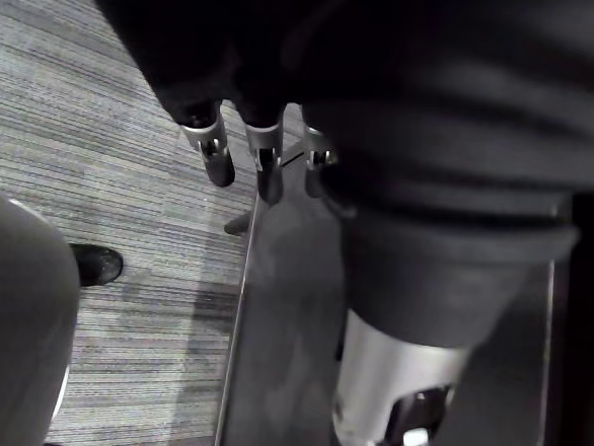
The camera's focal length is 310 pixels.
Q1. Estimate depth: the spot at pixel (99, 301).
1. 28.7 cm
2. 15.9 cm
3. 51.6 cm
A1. 3. 51.6 cm

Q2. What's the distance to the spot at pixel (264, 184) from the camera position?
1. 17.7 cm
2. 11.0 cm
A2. 1. 17.7 cm

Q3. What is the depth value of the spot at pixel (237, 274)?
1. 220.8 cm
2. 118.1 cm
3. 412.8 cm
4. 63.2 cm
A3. 4. 63.2 cm

